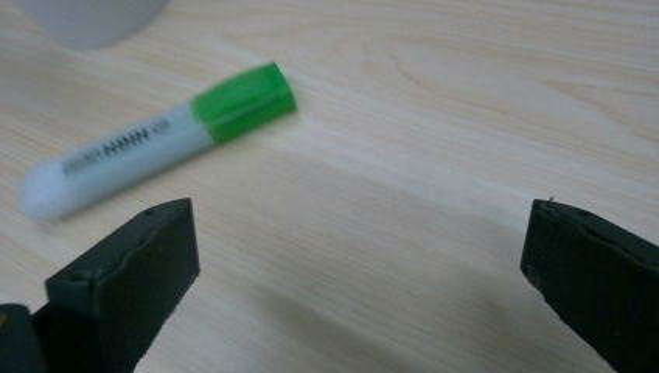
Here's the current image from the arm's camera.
Prompt: Suppose a hand passes sideways just in front of the lens, blocking the translucent green cap at (251, 98) later than the white cup. From which side, right or left, did it enter?
Response: left

Prompt: Reading the scene right to left like a line of text, which comes first, the white cup or the translucent green cap at (251, 98)?
Response: the translucent green cap

